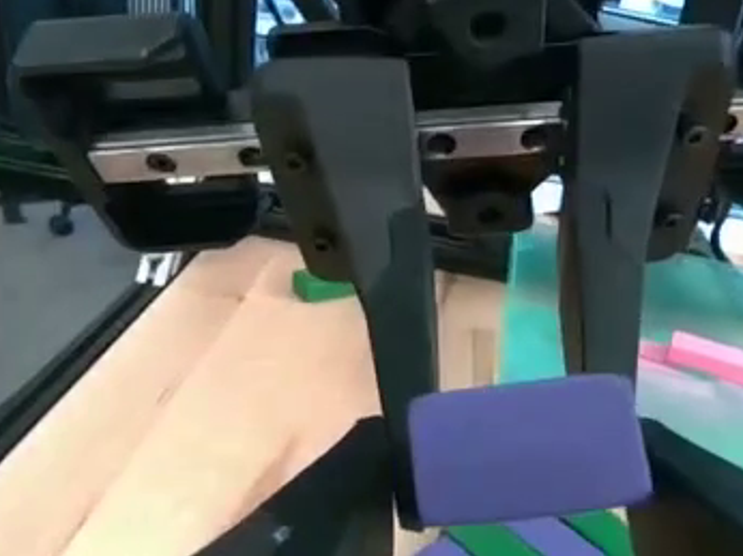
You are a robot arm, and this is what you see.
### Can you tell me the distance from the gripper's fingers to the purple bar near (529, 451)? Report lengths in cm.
2.6 centimeters

